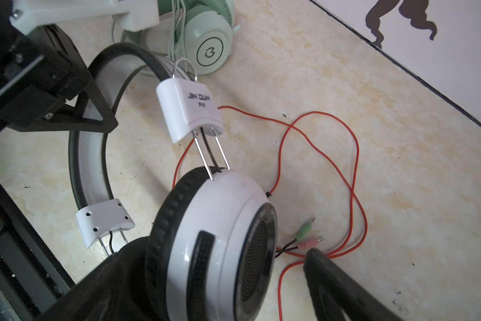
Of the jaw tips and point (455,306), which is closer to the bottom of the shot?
point (455,306)
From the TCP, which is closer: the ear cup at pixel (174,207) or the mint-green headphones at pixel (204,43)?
the ear cup
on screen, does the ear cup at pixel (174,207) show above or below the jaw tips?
above
